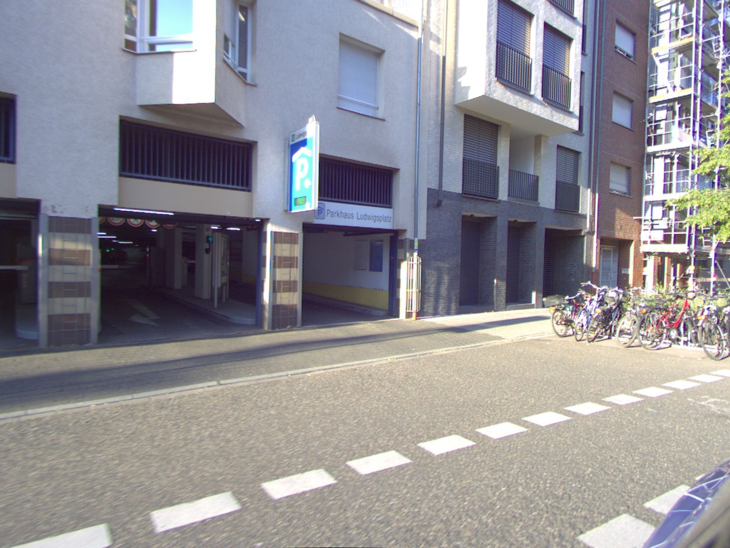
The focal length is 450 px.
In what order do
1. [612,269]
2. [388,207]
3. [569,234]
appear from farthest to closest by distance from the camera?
[612,269], [569,234], [388,207]

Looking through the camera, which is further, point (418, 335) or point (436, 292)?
point (436, 292)

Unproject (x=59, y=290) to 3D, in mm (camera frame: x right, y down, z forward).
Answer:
(-4882, 258, 6940)

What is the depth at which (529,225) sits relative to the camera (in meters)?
16.1

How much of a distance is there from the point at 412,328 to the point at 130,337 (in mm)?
5789

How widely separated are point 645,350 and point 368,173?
805cm

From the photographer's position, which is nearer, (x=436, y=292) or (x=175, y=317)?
(x=175, y=317)

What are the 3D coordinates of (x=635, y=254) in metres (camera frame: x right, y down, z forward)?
(11.86, -0.83, 20.76)

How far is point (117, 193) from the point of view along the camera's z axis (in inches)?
294

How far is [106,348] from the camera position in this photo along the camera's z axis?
22.8 feet

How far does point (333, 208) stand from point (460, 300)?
16.1ft

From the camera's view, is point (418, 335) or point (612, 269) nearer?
point (418, 335)

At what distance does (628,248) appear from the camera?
21.0m

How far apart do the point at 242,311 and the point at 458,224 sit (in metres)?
6.43

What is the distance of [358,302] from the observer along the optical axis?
1376 cm

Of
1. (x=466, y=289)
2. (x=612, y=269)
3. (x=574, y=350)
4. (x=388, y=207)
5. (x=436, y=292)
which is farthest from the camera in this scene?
(x=612, y=269)

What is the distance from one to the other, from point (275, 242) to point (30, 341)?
181 inches

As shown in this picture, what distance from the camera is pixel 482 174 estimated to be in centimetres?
1382

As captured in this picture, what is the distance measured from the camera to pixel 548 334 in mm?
10307

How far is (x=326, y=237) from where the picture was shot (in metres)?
15.2

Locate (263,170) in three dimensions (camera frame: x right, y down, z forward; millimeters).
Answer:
(-2079, -2032, 9127)

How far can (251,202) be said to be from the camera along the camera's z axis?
9.18m

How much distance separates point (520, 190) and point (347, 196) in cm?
693
